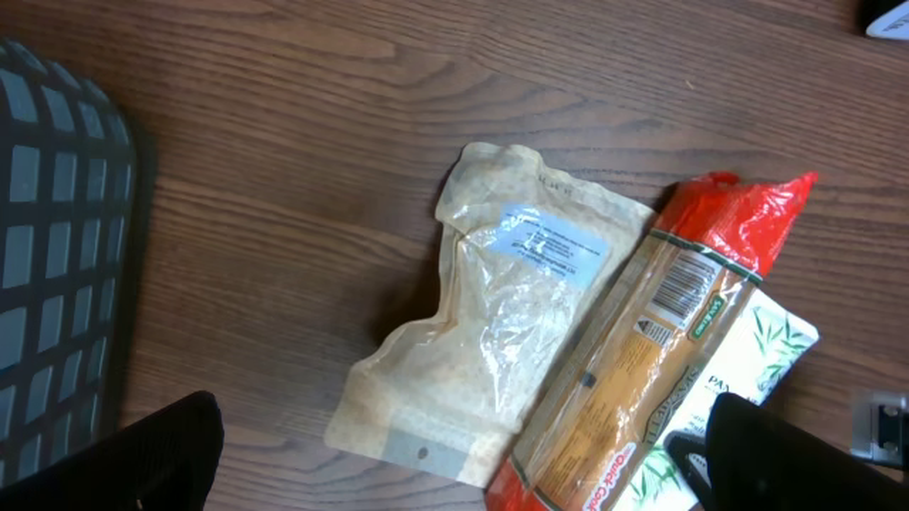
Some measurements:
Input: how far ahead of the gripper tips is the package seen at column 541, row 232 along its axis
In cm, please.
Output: 18.9 centimetres.
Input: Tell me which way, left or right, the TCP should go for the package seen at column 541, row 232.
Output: Right.
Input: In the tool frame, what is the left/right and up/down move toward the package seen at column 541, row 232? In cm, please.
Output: Right: 5.2 centimetres, down: 3.8 centimetres.
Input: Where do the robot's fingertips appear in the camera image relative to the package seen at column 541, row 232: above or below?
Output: Below.
